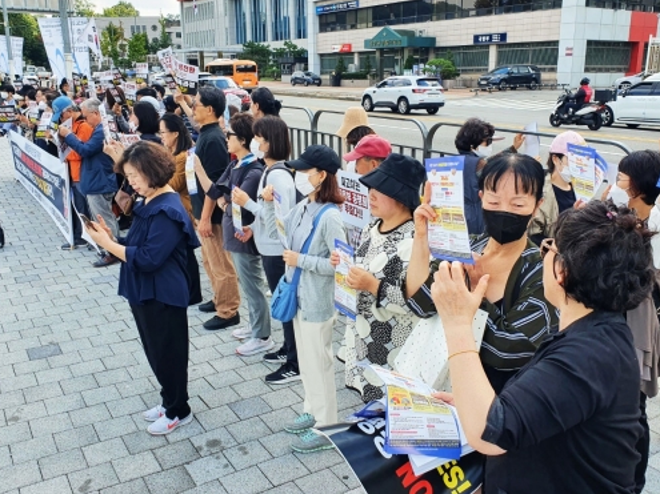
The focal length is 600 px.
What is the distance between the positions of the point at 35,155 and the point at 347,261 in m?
8.68

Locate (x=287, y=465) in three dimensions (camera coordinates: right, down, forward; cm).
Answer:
(-27, 139, 382)

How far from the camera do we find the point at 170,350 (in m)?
4.12

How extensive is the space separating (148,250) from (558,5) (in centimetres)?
4514

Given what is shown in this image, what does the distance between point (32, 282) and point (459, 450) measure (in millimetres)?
6626

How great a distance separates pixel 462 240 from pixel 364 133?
270 centimetres

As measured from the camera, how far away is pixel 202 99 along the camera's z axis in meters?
5.99

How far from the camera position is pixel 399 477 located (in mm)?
2147

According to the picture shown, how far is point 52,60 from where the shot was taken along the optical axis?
15312 millimetres

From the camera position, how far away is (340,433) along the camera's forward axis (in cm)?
230

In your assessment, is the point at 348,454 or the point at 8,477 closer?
the point at 348,454

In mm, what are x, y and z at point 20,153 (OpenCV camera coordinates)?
(-6020, -1818, 11838)

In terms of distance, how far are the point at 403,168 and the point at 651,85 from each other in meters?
20.7

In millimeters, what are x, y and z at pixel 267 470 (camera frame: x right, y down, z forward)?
(-391, 1400, 3758)

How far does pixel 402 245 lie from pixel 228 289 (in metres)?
3.41

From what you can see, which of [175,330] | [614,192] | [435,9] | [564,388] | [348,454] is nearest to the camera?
[564,388]

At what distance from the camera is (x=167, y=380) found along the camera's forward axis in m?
4.17

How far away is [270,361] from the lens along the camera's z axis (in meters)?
5.22

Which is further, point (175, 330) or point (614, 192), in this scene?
point (175, 330)

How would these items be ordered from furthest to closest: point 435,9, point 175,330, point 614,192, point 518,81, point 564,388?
point 435,9, point 518,81, point 175,330, point 614,192, point 564,388

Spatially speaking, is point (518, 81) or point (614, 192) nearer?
point (614, 192)

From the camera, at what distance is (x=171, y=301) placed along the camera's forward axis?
3978mm

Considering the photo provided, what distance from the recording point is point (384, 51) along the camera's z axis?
55218mm
